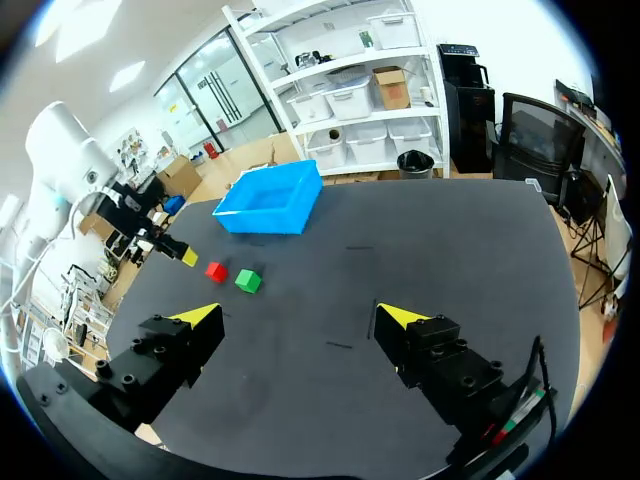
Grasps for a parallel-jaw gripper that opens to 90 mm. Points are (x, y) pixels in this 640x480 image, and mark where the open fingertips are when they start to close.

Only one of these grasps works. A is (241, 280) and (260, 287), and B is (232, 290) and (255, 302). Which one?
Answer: A

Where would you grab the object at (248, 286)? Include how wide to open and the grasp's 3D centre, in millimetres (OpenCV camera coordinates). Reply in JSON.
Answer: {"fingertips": [[240, 292], [261, 275]], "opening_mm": 52, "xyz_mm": [-103, 92, 367]}

